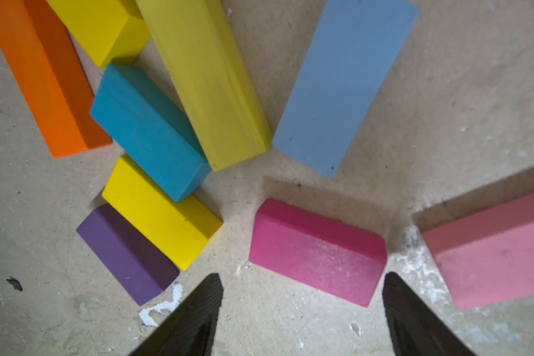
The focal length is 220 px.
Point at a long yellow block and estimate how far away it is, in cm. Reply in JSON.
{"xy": [177, 0], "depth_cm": 8.4}
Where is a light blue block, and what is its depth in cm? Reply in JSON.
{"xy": [367, 20], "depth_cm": 7.0}
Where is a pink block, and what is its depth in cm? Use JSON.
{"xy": [532, 246], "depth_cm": 7.7}
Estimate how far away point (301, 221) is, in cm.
10.2
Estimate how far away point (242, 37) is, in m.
0.096
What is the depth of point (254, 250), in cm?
10.6
